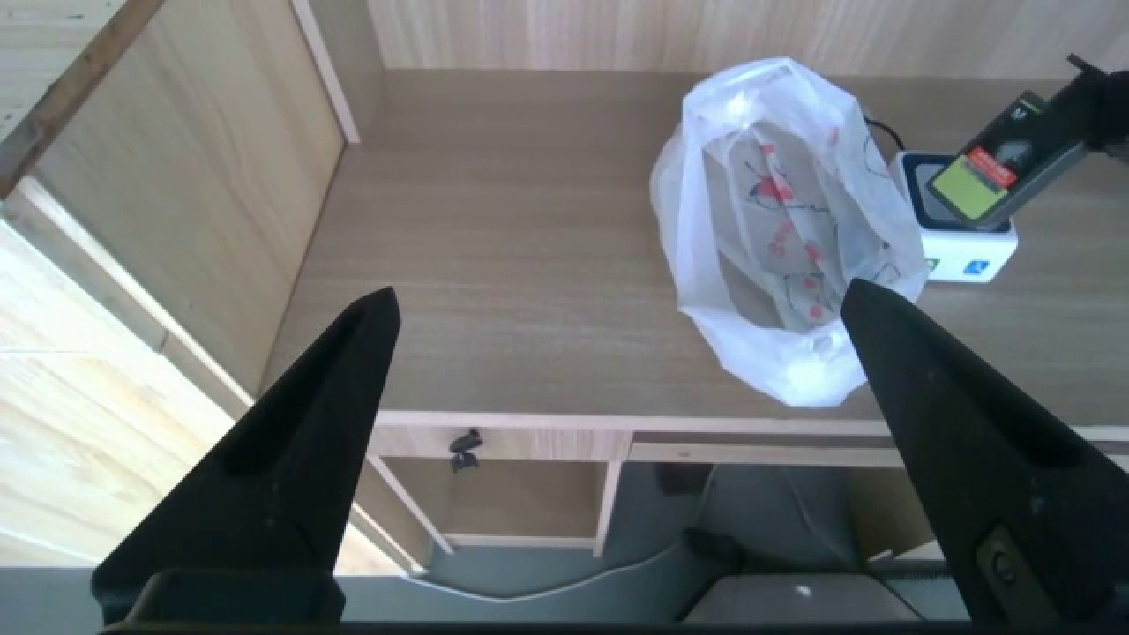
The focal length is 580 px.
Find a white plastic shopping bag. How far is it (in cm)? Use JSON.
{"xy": [785, 212], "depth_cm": 57.5}
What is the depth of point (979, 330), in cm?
51.0
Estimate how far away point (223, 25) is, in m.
0.406
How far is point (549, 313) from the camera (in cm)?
51.2
